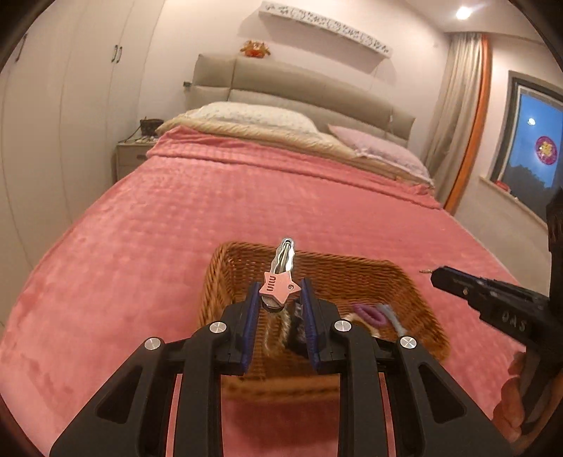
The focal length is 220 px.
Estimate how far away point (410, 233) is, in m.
0.620
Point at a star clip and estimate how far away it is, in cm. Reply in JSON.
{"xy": [278, 288], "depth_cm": 11.8}
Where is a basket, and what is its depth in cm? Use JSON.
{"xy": [345, 281], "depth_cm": 30.3}
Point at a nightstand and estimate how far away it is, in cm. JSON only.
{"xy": [132, 151], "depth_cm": 117.2}
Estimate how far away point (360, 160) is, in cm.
107.9
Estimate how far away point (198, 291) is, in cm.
26.3
